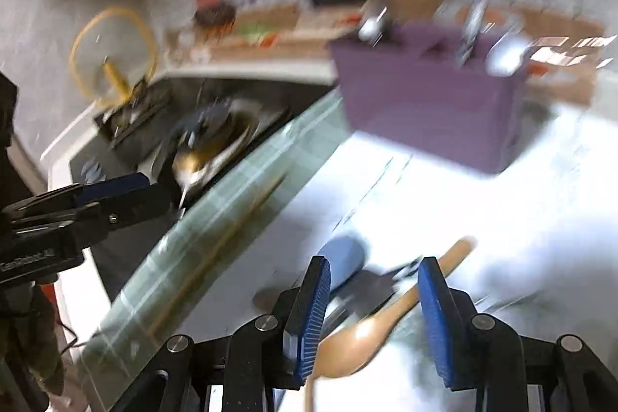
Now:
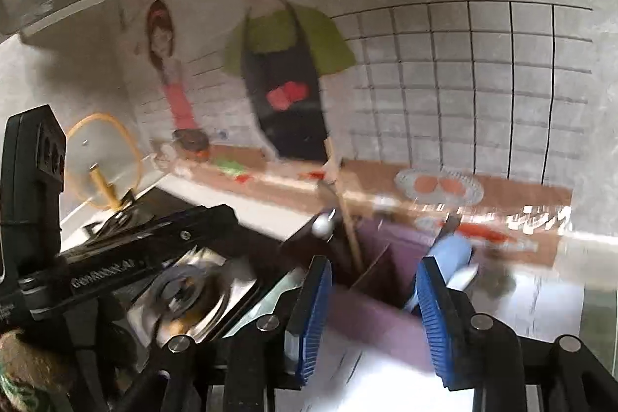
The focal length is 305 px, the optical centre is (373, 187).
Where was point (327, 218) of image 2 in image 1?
[374, 21]
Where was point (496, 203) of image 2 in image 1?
[534, 33]
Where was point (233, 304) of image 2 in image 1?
[260, 130]
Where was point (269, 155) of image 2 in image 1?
[302, 9]
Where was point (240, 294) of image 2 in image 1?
[268, 121]
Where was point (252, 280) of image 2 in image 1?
[282, 109]
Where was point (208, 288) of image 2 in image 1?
[232, 119]
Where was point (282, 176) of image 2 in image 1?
[315, 26]
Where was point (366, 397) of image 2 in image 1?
[418, 201]
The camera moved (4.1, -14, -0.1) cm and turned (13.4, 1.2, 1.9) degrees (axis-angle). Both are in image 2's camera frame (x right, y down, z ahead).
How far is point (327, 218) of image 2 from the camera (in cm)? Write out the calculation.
Match in image 1: (374, 21)
Lens distortion: too large to triangulate
Estimated depth ~ 32.8 cm
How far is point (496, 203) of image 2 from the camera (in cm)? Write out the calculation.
Match in image 1: (534, 33)
Lens distortion: too large to triangulate
Estimated depth ~ 34.5 cm
